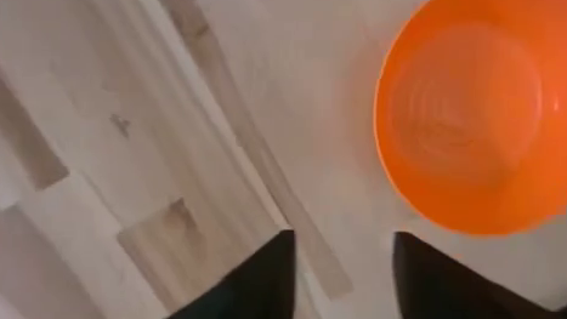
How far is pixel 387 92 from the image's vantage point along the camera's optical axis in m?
0.221

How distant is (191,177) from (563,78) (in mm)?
217

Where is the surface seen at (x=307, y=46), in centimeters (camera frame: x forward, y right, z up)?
(21.8, 1.4, 6.1)

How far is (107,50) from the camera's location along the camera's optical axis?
21.5 centimetres

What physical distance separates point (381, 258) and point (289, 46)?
0.446ft

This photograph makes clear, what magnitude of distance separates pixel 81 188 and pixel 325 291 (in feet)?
0.498

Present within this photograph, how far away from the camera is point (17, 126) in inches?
8.62

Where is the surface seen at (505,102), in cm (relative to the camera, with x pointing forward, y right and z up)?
(22.4, 13.2, 3.4)

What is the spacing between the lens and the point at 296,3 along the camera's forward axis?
21.5 centimetres

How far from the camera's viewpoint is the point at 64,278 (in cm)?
23.2

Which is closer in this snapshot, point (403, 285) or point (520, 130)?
point (403, 285)

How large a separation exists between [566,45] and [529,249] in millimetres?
126

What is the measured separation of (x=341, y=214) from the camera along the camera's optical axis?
0.230 m

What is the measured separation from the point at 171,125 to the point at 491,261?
0.212 metres

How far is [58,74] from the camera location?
8.51 inches

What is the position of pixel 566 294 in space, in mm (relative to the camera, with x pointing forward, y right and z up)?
(244, 192, -91)

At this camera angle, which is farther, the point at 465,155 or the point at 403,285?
the point at 465,155

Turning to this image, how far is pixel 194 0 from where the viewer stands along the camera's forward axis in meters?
0.213

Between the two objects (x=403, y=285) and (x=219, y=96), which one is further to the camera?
(x=219, y=96)

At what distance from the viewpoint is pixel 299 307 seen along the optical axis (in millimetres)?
238

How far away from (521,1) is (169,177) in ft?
0.680
